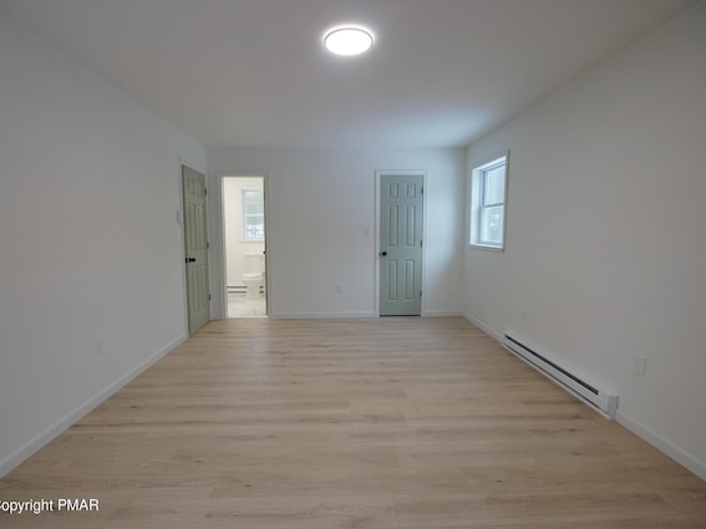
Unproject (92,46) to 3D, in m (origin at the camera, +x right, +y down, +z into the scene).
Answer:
(-1.65, -1.38, 1.99)

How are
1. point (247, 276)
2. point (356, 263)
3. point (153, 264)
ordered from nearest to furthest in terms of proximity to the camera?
point (153, 264) < point (356, 263) < point (247, 276)

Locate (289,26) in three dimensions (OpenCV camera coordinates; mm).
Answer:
(-367, -1358, 1850)

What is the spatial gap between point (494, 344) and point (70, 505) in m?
3.73

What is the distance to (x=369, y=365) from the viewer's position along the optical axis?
10.3 ft

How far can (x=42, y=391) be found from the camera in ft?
6.18

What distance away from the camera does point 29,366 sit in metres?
1.79

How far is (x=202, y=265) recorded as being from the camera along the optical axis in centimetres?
440

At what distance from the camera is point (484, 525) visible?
4.72 ft

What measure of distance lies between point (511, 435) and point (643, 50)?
2494 mm

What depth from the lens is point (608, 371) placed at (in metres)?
2.35

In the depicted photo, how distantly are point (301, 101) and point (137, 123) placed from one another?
150cm

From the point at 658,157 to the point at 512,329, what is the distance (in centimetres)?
210

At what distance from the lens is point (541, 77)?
257 centimetres

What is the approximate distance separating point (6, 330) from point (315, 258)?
3416 mm

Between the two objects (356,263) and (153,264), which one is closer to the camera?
(153,264)

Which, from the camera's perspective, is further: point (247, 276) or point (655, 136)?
point (247, 276)

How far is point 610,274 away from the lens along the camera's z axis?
232 cm

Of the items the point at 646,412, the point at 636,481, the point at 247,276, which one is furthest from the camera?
the point at 247,276

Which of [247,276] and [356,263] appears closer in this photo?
[356,263]

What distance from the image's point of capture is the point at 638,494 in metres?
1.64

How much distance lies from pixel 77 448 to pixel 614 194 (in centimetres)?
376

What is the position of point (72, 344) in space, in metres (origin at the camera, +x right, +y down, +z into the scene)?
(-1.89, 0.54, 2.12)
